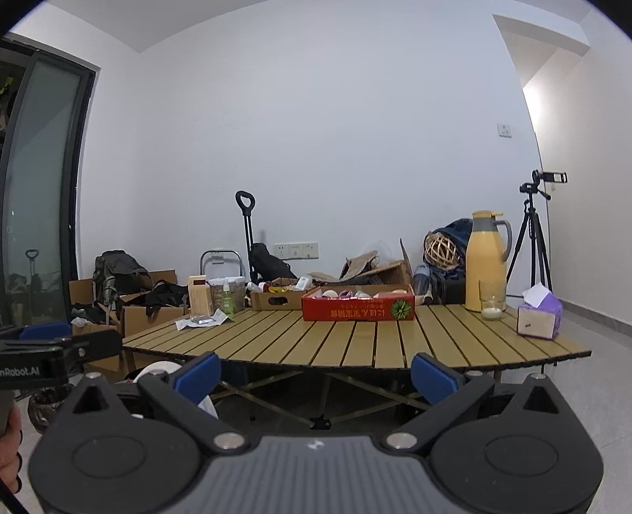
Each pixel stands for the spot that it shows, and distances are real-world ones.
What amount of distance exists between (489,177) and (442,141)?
334mm

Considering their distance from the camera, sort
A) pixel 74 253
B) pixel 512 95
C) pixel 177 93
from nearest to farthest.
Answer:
pixel 512 95 < pixel 74 253 < pixel 177 93

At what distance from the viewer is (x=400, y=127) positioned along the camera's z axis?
4.777 feet

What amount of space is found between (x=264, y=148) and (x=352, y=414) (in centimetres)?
156.0

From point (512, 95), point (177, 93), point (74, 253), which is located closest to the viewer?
point (512, 95)

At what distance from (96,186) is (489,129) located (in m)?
2.698

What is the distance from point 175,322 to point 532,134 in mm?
2125

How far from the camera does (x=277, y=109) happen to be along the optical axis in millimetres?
1579

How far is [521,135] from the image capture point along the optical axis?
4.223ft

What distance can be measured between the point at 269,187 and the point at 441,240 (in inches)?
39.56

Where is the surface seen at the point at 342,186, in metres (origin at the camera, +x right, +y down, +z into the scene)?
(0.139, -0.549, 1.571)

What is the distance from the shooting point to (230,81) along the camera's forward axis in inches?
63.29

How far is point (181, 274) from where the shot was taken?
6.053 ft

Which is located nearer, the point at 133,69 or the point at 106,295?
the point at 106,295

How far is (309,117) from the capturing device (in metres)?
1.550

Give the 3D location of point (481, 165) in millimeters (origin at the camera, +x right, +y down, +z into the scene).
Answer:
(932, -682, 1382)

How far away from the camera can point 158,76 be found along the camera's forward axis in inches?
66.81

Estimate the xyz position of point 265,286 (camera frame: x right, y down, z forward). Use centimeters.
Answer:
(-20.1, 0.3, 112.1)

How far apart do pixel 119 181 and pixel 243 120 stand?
1.175 meters

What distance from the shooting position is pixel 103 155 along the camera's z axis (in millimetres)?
1666

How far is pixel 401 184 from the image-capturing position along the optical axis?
4.925 feet

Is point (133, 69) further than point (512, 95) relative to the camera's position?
Yes

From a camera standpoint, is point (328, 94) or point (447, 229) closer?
point (447, 229)
